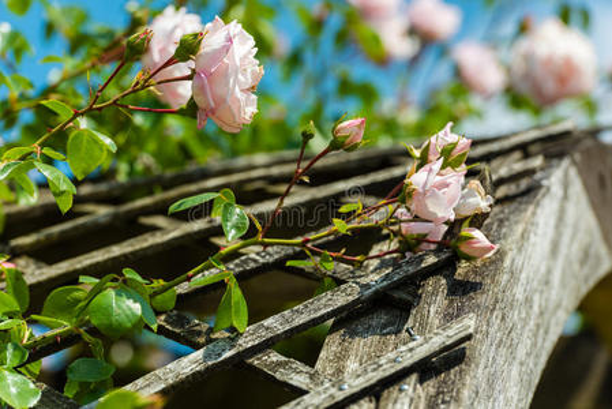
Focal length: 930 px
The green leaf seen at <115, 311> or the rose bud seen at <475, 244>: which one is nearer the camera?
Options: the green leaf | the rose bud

the green leaf

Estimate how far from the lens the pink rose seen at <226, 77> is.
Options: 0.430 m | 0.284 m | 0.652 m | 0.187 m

0.652 m

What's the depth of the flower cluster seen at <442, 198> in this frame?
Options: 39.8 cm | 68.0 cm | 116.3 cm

68.0 cm

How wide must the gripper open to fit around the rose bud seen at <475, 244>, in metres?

0.022 m

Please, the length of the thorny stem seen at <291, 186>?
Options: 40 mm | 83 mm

83 mm

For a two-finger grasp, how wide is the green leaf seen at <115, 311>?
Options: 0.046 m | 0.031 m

0.031 m

